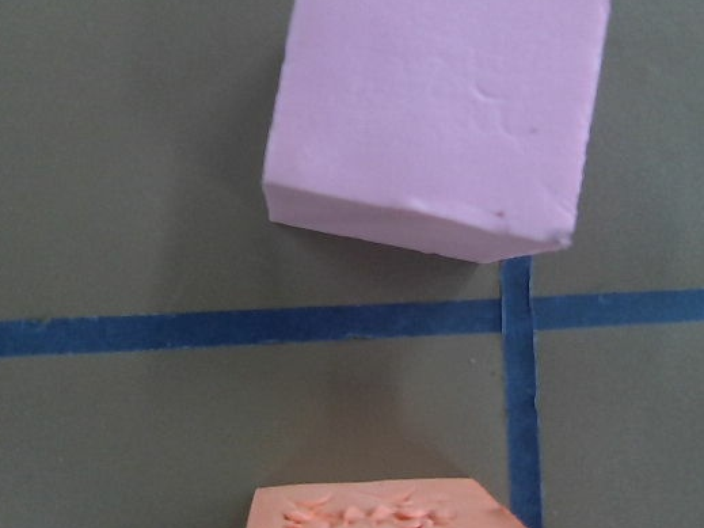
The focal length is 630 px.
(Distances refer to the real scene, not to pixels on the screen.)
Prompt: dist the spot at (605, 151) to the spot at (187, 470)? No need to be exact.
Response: 0.15 meters

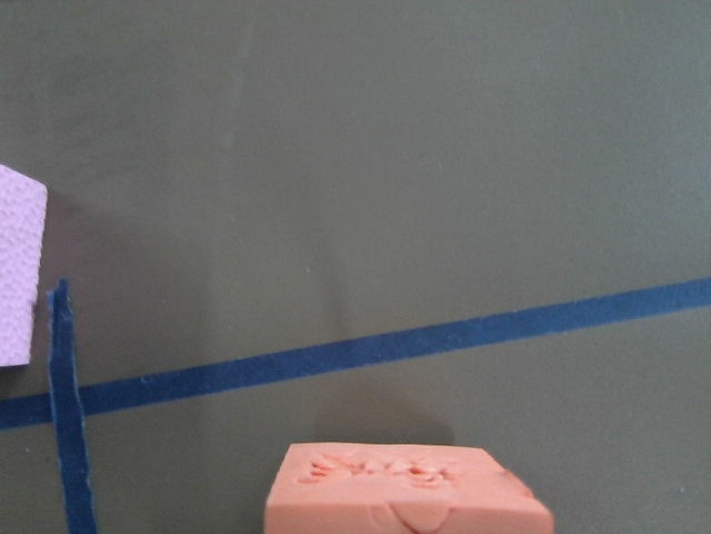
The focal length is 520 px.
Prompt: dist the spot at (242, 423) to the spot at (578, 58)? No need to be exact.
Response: 0.18 meters

